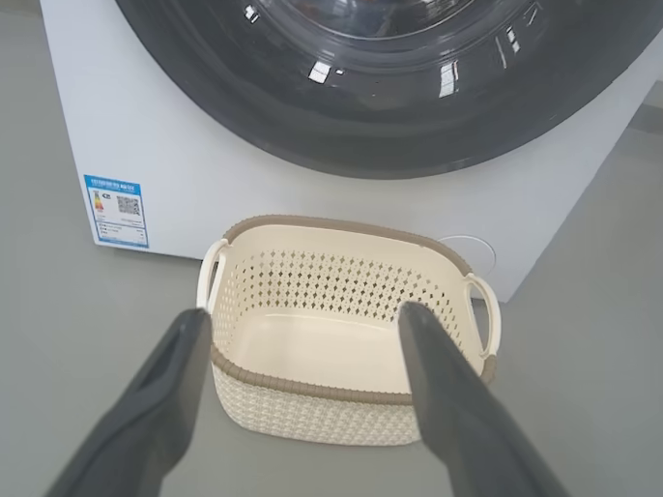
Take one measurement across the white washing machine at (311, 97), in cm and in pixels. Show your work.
Actual span ≈ 57.1 cm
Opposite edges: (61, 97), (643, 97)
Span in the image = 643 - 61 = 582 px
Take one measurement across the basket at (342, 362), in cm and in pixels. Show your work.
Actual span ≈ 23.7 cm
Opposite edges: (334, 442), (358, 224)
Span in the image = √((358 - 334)² + (442 - 224)²) = 219 px
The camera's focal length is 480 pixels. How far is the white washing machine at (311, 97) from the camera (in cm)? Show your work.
Distance from the camera = focal length × actual span / span in the image = 480 × 57.1 / 582 = 47.1 cm
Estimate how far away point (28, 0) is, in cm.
109.0
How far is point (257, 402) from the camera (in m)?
0.416
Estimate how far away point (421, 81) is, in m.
0.430
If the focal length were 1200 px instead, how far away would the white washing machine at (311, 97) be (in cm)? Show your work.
Distance from the camera = focal length × actual span / span in the image = 1200 × 57.1 / 582 = 117.7 cm
